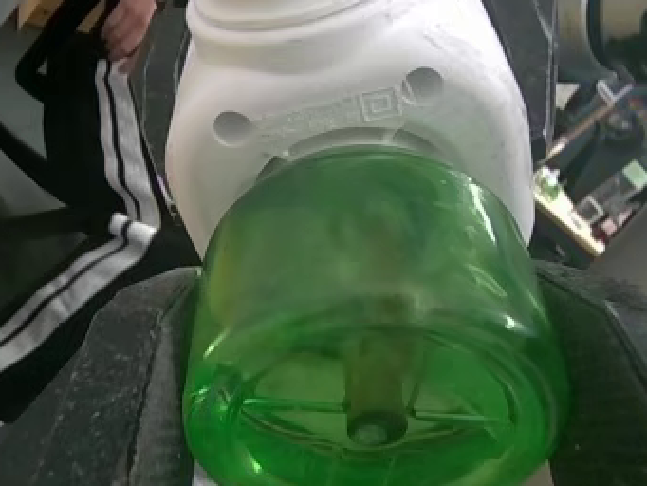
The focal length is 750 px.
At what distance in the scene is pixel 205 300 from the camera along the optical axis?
0.269 ft

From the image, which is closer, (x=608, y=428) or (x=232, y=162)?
(x=608, y=428)

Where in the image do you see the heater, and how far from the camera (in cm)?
[340,61], 9.6 cm

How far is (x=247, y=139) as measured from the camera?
102 millimetres

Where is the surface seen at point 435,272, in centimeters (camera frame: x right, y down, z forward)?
(1.2, 0.3, 7.8)

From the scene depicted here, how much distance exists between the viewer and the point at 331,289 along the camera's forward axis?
0.246 ft

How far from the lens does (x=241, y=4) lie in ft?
0.318

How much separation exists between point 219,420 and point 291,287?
17 millimetres

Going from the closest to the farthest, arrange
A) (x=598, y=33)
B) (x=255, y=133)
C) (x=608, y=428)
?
(x=608, y=428) → (x=255, y=133) → (x=598, y=33)

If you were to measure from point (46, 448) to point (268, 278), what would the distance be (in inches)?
1.10

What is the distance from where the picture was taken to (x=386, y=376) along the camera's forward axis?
0.079 m

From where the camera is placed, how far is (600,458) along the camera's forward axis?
7.5cm

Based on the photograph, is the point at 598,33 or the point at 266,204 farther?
the point at 598,33

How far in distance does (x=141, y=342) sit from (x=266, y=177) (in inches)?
1.11

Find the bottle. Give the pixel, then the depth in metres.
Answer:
[359,346], 0.077 metres

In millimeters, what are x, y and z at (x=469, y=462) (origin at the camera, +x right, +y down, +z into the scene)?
(16, 25, 85)

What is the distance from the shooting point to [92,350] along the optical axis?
7.4 centimetres

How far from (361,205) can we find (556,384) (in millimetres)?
29

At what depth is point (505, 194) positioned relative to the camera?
0.108 m
